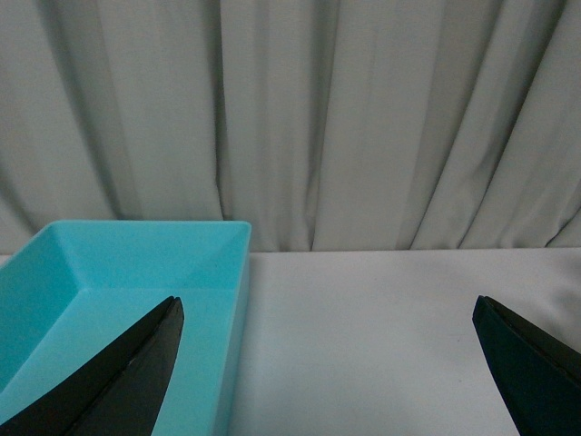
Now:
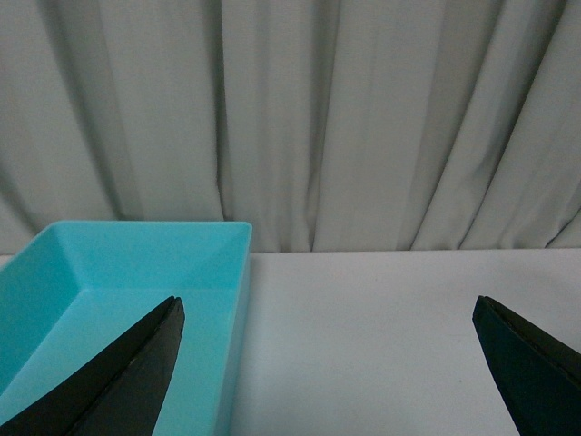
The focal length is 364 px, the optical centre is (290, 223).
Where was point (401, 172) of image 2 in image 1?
[401, 171]
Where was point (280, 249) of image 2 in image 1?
[279, 248]
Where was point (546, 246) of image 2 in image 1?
[545, 245]
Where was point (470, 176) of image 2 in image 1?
[470, 175]
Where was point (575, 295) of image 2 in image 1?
[574, 295]
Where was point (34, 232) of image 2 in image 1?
[32, 232]
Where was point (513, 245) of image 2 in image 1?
[513, 244]
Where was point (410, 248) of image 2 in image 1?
[410, 247]
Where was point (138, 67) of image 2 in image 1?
[137, 66]
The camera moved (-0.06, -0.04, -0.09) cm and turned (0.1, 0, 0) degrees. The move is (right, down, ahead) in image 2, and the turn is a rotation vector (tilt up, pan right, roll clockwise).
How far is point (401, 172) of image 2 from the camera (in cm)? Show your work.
Same point in image 1: (401, 171)
Lens distortion: small
With the camera's turn undone = (401, 171) rotated by (-0.1, 0, 0) degrees = (401, 172)
Parallax in x = 401 - 401 = 0 px, too small to triangulate
Estimated depth ≈ 46.1 cm
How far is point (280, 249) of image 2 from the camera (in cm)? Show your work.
Same point in image 1: (279, 248)
Lens distortion: small
With the camera's turn undone = (279, 248) rotated by (-0.1, 0, 0) degrees = (279, 249)
Parallax in x = 279 - 280 = -1 px, too small to triangulate
Estimated depth ≈ 53.7 cm
